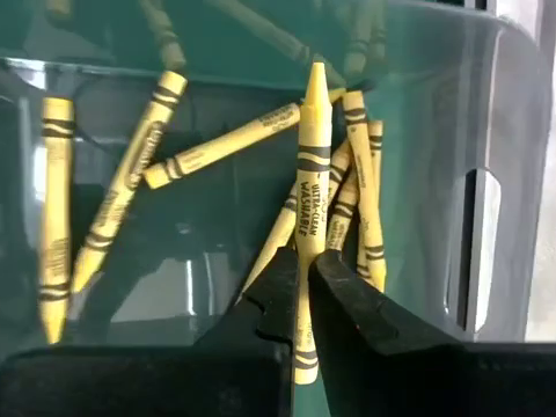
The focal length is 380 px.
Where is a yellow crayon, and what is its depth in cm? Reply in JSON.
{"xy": [355, 114], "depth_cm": 16.1}
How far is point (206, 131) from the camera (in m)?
0.16
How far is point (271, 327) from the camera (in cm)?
6.3
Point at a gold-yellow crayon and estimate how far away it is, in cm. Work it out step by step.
Position in the image: (146, 138)
Opposite edges: (74, 292), (177, 73)
Span in pixels = √((177 - 74)² + (292 - 73)²) = 242 px
Real span ≈ 9.4 cm
Depth = focal length · real span / span in pixels = 380 · 9.4 / 242 = 14.8 cm
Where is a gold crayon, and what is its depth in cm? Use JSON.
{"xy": [314, 134], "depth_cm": 9.3}
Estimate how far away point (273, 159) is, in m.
0.17
